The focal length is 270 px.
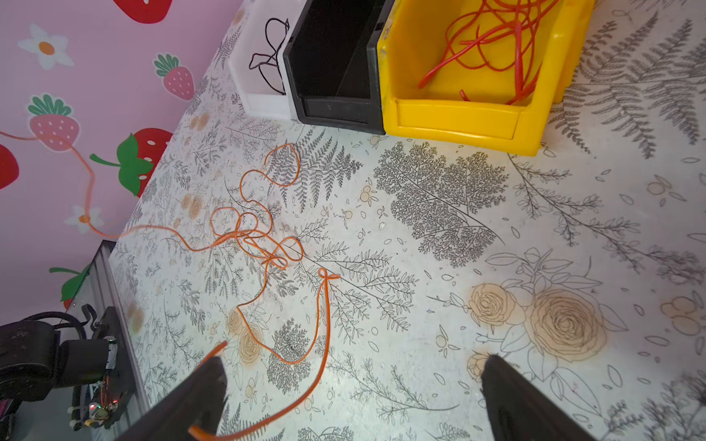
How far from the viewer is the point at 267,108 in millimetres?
347

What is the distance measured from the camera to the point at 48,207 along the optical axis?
555 millimetres

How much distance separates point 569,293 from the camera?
168mm

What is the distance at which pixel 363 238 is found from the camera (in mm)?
259

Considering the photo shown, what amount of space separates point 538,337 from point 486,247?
0.062 m

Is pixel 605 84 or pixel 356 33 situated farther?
pixel 356 33

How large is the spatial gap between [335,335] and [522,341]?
14.8 cm

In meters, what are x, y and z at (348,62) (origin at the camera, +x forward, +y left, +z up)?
(0.335, 0.005, 0.185)

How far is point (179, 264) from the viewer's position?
1.417 feet

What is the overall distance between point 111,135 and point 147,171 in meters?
0.096

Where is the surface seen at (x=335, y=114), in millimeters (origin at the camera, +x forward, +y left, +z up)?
(274, 18, 102)

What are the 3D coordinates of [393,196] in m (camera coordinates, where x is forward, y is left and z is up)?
(0.254, -0.038, 0.022)

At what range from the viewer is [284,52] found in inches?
10.88

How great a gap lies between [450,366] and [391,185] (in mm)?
150

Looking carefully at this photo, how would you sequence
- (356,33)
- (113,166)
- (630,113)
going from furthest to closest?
(113,166)
(356,33)
(630,113)

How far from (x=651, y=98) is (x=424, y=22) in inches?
6.51

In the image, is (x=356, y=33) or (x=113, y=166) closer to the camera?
(x=356, y=33)

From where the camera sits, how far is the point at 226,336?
325 millimetres

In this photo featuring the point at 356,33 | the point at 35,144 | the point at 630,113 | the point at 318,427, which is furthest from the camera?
the point at 35,144

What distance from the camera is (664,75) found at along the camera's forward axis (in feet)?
0.562

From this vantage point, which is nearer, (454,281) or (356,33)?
(454,281)

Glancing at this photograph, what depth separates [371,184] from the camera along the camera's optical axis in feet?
0.891

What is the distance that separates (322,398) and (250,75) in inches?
14.81
